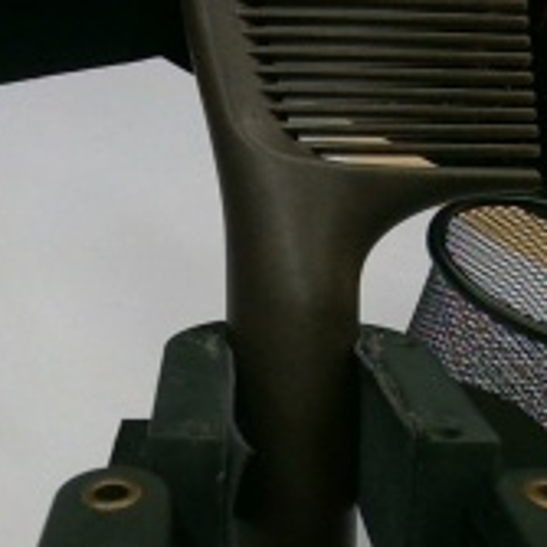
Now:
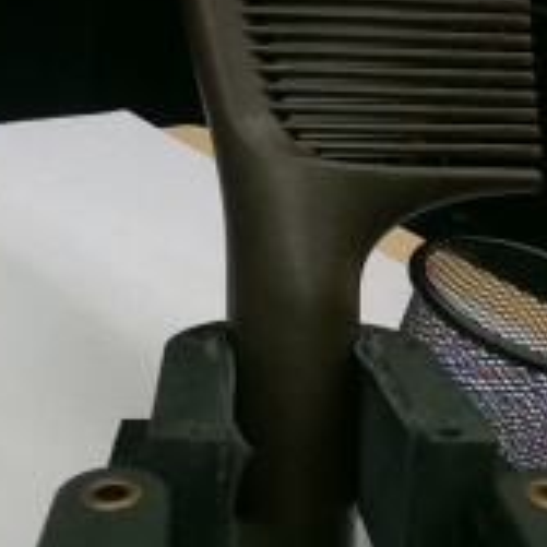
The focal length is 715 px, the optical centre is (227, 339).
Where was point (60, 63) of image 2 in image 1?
[103, 4]
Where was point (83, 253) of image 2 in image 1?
[111, 215]
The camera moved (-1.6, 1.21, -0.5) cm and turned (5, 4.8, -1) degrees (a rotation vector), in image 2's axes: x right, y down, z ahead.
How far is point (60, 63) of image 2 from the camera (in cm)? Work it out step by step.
Match in image 1: (103, 4)
Lens distortion: small
With the camera's turn undone = (103, 4) rotated by (-5, -4.8, 1) degrees = (51, 70)
Disparity in x = 51 - 60 = -9 px, too small to triangulate
Estimated depth ≈ 132.6 cm
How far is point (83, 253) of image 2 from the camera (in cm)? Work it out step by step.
Match in image 1: (111, 215)
Lens distortion: small
With the camera's turn undone = (111, 215) rotated by (-5, -4.8, 1) degrees = (52, 274)
Disparity in x = 52 - 83 = -31 px
Pixels from centre = 52 - 227 = -175 px
Depth = (focal length × move right - pixels from centre × move ahead) / disparity = (715 × (-1.6) - (-175) × (-0.5)) / (-31) = (-1144 - 87.5) / (-31) = -1231.5 / (-31) = 39.7 cm
